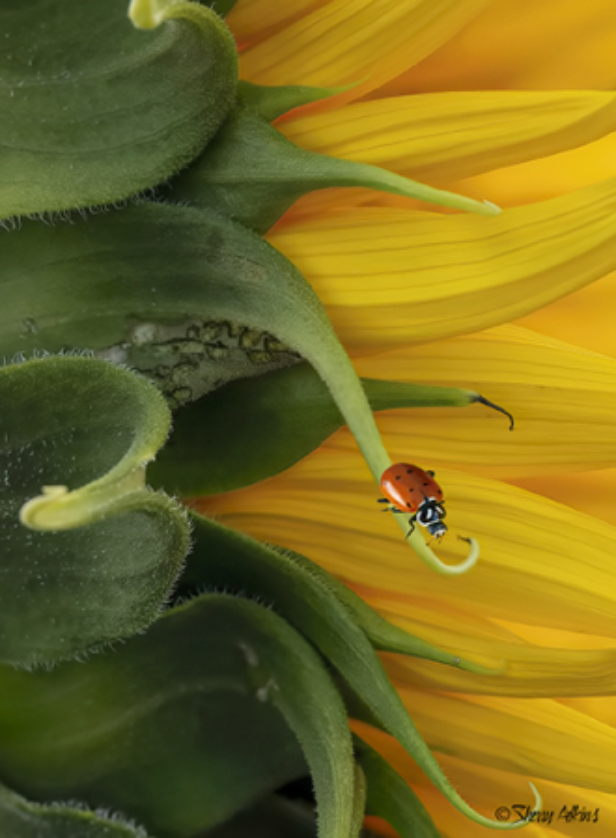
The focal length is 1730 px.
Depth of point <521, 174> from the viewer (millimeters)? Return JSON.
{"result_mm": 136}
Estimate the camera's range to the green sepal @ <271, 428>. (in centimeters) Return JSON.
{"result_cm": 12.9}
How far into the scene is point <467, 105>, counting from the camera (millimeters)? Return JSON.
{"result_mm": 127}
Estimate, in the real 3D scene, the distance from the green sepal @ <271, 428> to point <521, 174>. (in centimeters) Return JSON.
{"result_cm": 2.9}
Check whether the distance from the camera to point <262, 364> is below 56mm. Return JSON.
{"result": false}
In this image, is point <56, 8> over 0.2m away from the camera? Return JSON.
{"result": false}
